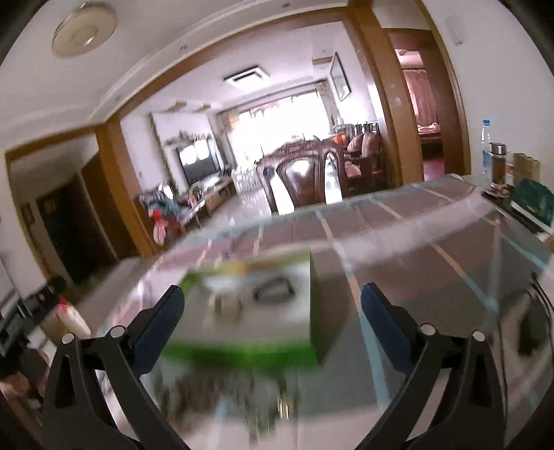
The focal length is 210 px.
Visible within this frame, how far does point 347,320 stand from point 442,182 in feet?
2.114

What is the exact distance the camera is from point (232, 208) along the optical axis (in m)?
4.128

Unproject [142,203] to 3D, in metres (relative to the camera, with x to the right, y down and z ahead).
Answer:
(-2.053, -0.348, 2.854)

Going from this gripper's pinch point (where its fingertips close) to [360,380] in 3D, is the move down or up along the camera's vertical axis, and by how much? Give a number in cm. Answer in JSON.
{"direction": "down", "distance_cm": 15.4}

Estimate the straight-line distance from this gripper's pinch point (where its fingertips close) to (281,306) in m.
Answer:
0.260

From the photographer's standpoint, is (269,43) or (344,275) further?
(269,43)

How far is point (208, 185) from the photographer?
178.11 inches

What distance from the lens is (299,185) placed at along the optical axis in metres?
1.049

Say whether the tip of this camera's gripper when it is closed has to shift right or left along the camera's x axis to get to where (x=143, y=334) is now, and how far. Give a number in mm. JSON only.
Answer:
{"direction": "left", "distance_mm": 52}

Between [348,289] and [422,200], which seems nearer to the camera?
[348,289]

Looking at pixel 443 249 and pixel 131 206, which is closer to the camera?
pixel 443 249

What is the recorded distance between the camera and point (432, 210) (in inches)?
17.93

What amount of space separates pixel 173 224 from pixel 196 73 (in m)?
2.492

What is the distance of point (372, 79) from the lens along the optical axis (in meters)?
1.602

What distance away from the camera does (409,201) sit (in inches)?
22.07

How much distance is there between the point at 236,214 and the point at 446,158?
3.586m

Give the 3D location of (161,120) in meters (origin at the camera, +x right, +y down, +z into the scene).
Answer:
(-2.278, -2.134, 3.515)

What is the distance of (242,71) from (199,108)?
5.826 feet

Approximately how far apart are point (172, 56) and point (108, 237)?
134.00 inches

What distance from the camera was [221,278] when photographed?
0.435 metres

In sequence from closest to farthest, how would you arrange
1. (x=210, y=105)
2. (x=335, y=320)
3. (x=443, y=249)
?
(x=335, y=320) < (x=443, y=249) < (x=210, y=105)

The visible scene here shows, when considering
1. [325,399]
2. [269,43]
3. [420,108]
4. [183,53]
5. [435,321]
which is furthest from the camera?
[420,108]

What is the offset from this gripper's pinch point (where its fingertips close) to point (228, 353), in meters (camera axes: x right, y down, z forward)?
(-0.058, 0.122, 0.096)

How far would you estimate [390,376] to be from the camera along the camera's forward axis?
182 mm

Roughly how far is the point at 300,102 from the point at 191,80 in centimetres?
312.0

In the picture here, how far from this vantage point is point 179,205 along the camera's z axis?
3.351m

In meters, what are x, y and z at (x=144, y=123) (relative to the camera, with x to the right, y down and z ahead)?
(-2.423, -1.903, 3.105)
